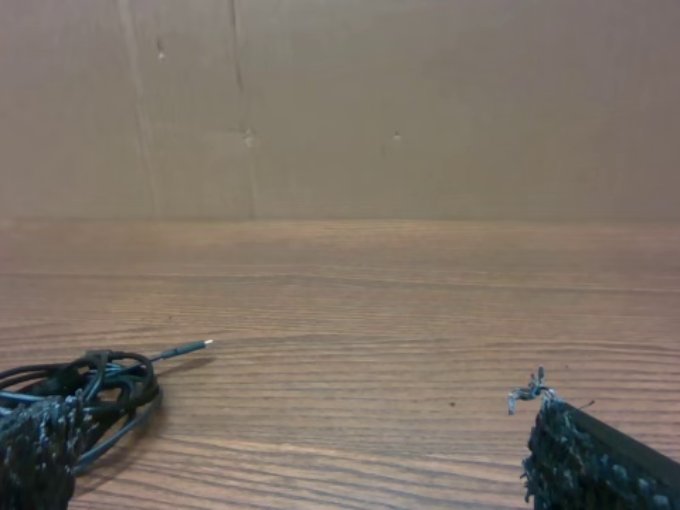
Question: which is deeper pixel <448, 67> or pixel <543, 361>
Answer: pixel <448, 67>

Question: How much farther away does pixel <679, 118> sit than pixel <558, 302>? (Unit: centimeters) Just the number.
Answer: 9.8

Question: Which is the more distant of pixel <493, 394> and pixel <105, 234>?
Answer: pixel <105, 234>

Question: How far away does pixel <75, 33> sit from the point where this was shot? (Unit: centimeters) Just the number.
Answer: 54.9

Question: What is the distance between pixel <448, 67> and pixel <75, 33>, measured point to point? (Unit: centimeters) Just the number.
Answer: 45.9

